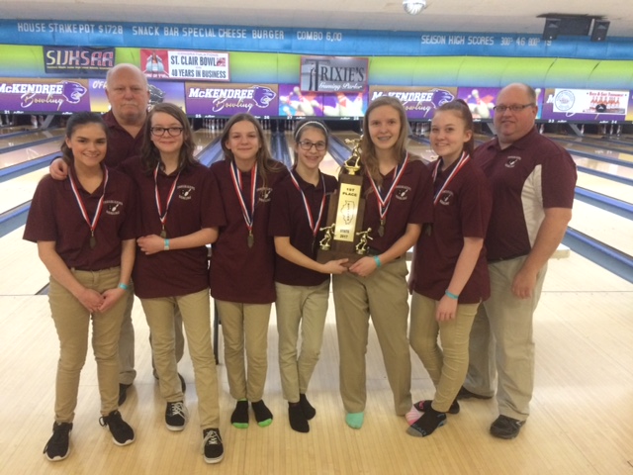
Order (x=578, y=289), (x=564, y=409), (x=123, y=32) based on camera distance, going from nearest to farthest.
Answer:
(x=564, y=409), (x=578, y=289), (x=123, y=32)

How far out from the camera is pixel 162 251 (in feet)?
5.24

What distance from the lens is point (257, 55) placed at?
797 cm

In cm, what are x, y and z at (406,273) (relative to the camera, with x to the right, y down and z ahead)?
(32, 13, 168)

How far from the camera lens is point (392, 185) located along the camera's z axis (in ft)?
5.13

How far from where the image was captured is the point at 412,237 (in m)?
1.57

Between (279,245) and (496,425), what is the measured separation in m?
1.05

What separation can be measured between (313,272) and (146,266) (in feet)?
1.87

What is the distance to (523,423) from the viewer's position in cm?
178

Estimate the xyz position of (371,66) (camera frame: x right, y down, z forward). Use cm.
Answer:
(96, -298, 820)

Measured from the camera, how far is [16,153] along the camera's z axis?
6.38 metres

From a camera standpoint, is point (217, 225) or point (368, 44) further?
point (368, 44)

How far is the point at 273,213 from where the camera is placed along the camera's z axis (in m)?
1.57

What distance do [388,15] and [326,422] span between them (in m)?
6.41

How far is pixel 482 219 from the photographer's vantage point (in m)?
1.51

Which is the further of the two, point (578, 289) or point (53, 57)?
point (53, 57)

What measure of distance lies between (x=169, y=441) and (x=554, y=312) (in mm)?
2191

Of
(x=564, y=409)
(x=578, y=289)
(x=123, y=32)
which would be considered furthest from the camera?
(x=123, y=32)

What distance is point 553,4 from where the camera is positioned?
5.84m

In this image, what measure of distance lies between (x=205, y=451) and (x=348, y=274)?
2.55ft

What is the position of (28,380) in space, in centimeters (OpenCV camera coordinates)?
(-122, 60, 198)

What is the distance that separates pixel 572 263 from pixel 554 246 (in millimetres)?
2160

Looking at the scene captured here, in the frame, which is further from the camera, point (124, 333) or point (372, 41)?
point (372, 41)
